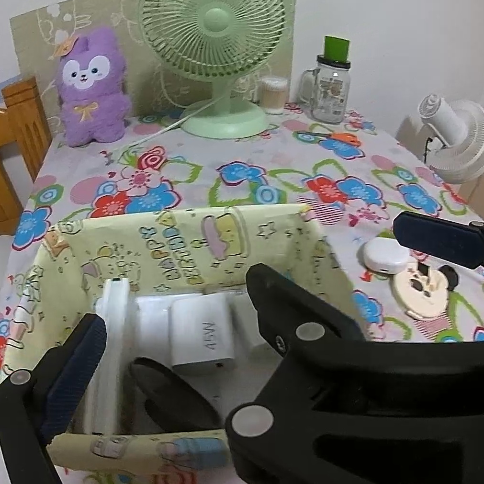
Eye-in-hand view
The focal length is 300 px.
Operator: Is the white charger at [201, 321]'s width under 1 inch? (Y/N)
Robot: N
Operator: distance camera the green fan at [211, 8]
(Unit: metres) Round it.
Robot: 0.30 metres
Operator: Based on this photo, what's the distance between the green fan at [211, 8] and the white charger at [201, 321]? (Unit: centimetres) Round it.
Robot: 38 centimetres
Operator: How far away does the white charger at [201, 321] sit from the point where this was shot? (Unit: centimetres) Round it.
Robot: 21 centimetres
